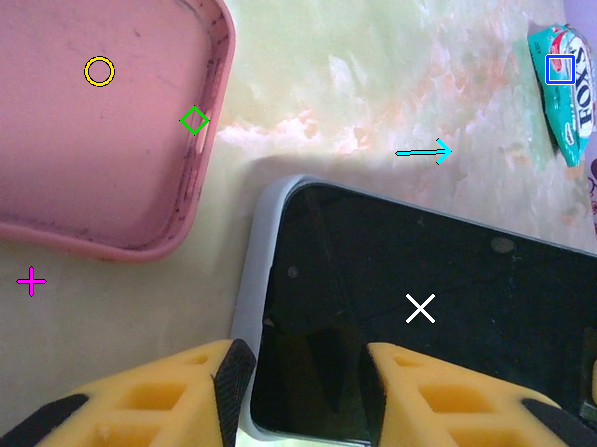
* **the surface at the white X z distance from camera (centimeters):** 11.6
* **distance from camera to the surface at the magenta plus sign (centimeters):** 7.2
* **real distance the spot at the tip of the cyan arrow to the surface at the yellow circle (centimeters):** 18.1
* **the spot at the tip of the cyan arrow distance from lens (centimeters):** 20.7
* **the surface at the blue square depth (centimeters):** 34.6
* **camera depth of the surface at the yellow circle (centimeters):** 8.2
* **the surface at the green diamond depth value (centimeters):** 9.8
